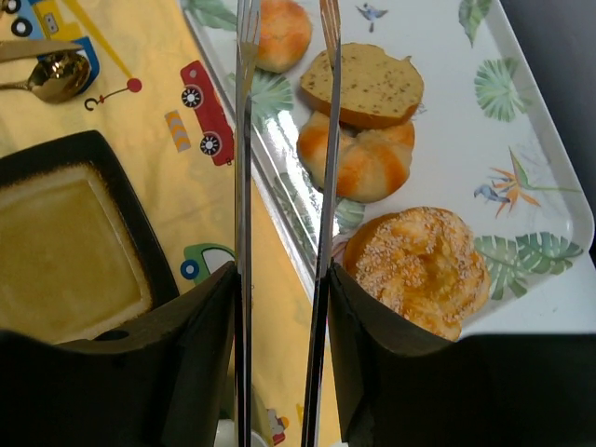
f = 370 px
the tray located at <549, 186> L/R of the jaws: right
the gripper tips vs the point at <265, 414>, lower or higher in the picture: higher
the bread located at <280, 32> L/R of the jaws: left
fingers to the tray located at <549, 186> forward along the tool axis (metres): 0.216
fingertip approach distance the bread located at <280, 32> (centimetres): 26.4
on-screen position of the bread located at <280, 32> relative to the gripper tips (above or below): above
